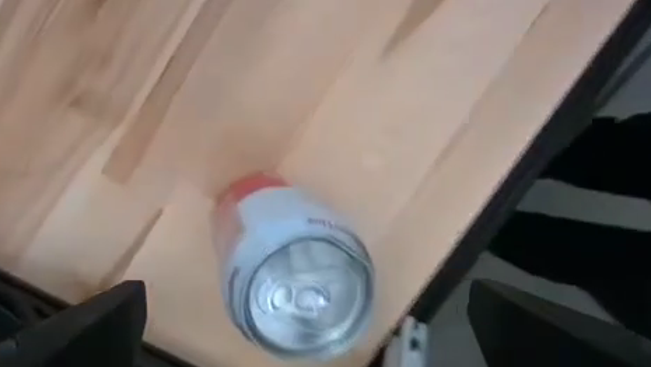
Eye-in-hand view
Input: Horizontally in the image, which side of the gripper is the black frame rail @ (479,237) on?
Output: Right
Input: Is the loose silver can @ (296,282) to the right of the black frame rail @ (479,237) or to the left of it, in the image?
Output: Left
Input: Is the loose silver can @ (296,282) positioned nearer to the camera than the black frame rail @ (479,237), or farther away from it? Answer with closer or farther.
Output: Closer
